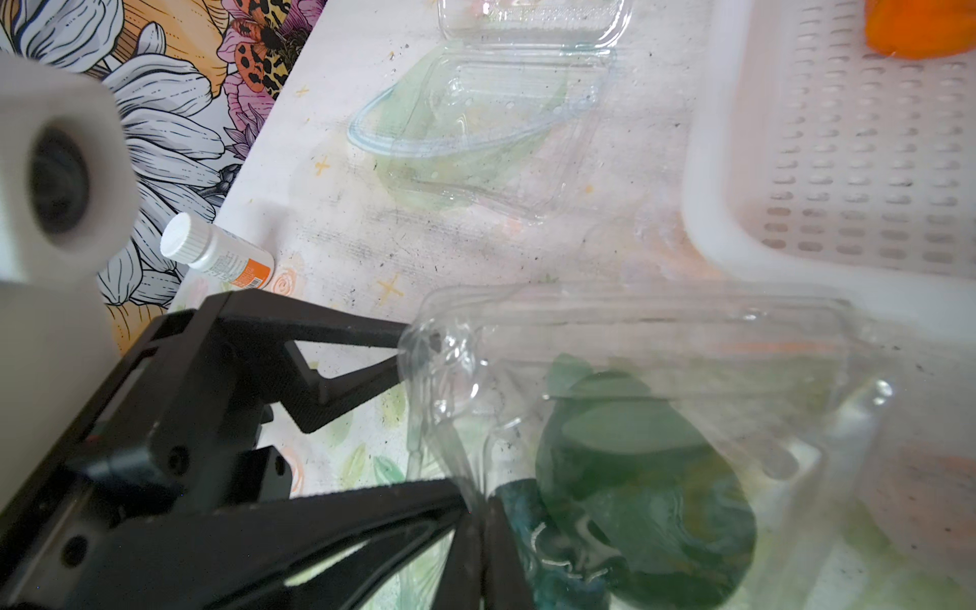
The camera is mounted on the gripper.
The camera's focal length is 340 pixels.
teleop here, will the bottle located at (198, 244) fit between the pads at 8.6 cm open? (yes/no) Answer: Yes
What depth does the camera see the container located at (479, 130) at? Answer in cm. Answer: The container located at (479, 130) sits about 30.2 cm away.
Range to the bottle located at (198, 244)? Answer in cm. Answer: Close to 29.5 cm.
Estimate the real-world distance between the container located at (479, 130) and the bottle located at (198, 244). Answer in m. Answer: About 0.261 m, straight-line.
